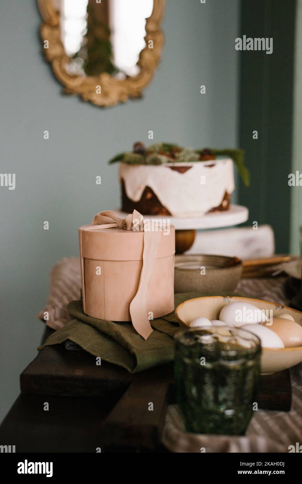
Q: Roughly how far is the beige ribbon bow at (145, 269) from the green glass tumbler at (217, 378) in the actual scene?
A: 23 centimetres or so.
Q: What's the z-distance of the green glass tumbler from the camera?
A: Roughly 68 centimetres from the viewpoint.
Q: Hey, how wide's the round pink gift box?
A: I'd put it at 12 centimetres.
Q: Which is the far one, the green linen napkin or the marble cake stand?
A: The farther one is the marble cake stand.
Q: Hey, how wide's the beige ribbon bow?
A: Close to 10 centimetres.
